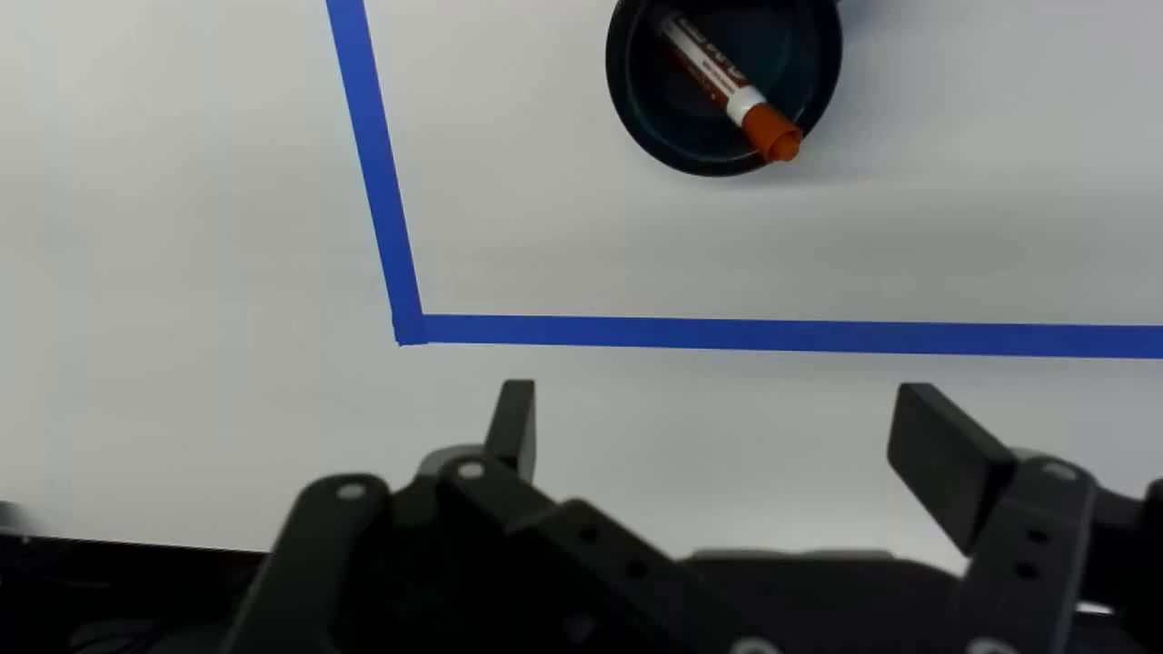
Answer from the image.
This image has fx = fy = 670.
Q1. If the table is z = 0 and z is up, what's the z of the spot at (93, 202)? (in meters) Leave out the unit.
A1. 0.000

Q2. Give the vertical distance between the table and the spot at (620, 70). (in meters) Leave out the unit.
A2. 0.094

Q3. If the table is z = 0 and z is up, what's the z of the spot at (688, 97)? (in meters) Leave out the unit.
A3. 0.042

